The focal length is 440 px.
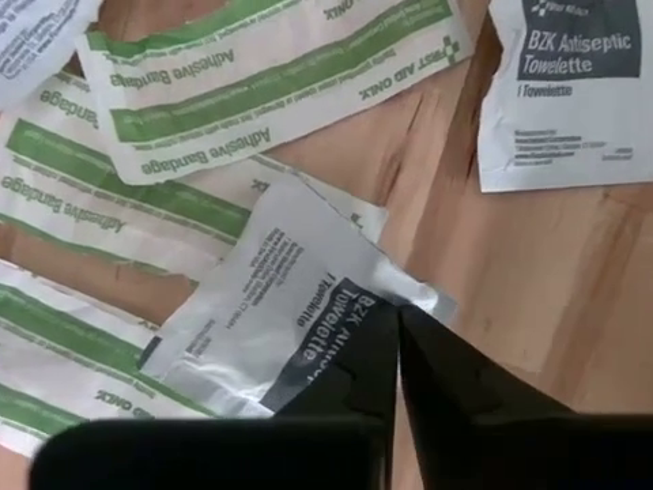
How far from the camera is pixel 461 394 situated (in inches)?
2.46

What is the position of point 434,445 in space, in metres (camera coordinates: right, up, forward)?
(0.018, -0.034, 0.073)

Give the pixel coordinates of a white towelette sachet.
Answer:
(278,306)

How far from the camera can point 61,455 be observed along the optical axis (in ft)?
0.121

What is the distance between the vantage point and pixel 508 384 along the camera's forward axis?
6.4 cm

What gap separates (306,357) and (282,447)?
6.8 centimetres

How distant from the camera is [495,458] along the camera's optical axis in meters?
0.049

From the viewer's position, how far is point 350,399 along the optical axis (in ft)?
0.202

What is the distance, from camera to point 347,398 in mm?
62

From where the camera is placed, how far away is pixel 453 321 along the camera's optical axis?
0.363ft

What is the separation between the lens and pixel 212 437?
0.035 metres

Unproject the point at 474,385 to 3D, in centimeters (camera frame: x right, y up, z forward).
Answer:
(2.2, -2.1, 6.5)
